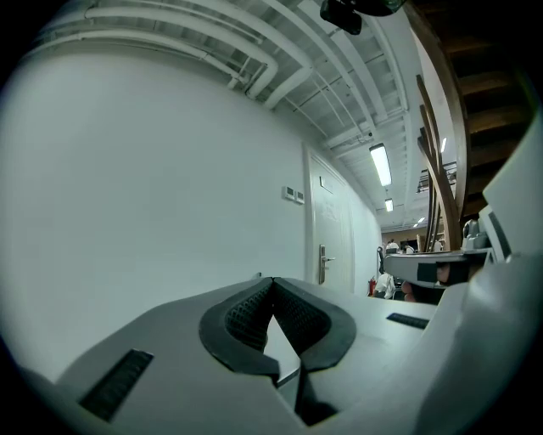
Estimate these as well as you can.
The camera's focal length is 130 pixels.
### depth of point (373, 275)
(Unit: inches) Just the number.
115.2

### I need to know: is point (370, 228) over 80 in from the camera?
yep

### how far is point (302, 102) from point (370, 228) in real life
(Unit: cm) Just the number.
344.5

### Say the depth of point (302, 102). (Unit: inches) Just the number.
44.8

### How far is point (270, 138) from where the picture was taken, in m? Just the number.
0.877

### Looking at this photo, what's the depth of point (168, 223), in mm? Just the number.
420

